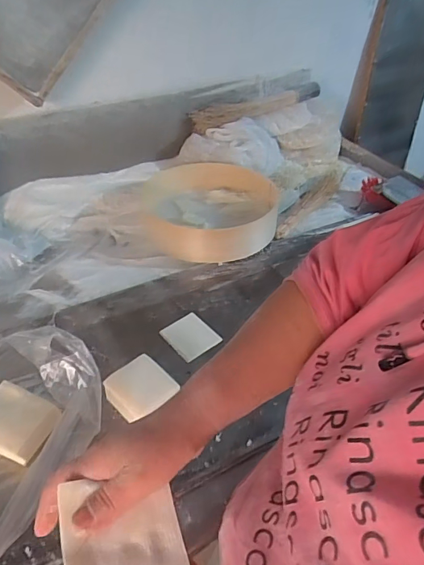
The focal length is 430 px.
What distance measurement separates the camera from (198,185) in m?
1.062

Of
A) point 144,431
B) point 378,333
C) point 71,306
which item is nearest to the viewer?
point 378,333

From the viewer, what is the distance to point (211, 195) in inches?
41.42

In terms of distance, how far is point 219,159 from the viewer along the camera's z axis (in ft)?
3.534

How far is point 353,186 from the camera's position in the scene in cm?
116.2

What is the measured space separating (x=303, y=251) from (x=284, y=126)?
1.509ft

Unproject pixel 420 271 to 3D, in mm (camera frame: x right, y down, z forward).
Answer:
(136, -7, 280)

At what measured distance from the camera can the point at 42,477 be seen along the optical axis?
0.478 m

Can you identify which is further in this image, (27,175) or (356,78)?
(356,78)

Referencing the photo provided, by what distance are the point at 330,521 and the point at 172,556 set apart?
4.86 inches

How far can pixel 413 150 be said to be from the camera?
2.264 metres

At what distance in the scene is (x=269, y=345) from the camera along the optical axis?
379mm

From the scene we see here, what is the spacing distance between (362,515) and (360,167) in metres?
1.174

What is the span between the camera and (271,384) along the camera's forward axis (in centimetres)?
37.3

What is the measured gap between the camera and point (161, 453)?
304 mm

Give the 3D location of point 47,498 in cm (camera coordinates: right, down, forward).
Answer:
(-12.3, 16.1, 32.1)

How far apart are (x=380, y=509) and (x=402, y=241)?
194 mm

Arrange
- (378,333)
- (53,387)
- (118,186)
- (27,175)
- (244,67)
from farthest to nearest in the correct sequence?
1. (244,67)
2. (118,186)
3. (27,175)
4. (53,387)
5. (378,333)

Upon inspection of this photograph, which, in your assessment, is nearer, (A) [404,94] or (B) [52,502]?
(B) [52,502]

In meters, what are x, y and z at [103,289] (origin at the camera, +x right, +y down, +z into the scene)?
(-0.207, 0.013, 0.822)

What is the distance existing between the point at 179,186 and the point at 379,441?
0.901 metres

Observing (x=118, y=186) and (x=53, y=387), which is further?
(x=118, y=186)

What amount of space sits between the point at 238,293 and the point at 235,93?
0.646 m
